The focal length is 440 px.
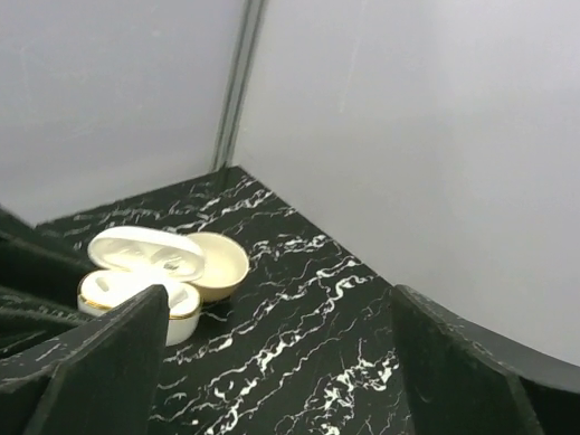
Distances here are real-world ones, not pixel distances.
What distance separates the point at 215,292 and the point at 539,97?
49.9cm

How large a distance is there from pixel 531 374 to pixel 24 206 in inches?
30.41

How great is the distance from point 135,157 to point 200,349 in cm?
40.2

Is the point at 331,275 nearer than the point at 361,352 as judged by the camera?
No

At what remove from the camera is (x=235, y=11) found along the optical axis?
0.788 m

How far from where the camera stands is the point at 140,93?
2.425 ft

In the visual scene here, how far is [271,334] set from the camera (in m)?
0.637

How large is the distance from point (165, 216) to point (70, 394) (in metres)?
0.727

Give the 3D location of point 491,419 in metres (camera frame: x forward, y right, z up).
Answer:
(0.074, 0.035, -0.035)

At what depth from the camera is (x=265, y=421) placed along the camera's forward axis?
1.737 feet

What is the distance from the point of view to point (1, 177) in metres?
0.640

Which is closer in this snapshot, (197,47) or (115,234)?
(115,234)

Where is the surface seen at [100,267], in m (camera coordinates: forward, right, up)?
(0.202, -0.089, -0.024)

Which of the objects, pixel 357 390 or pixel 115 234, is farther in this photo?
pixel 357 390

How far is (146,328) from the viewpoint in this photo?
123 millimetres

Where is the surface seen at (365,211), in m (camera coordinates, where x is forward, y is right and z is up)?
(0.800, 0.137, 0.009)

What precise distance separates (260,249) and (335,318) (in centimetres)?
18.2

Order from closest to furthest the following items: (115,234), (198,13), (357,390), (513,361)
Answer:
(513,361) → (115,234) → (357,390) → (198,13)

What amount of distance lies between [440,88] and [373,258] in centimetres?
32.2

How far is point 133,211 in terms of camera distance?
2.513 feet

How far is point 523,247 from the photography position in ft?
2.093

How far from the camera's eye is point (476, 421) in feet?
0.262

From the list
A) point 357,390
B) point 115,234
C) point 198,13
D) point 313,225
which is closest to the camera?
point 115,234
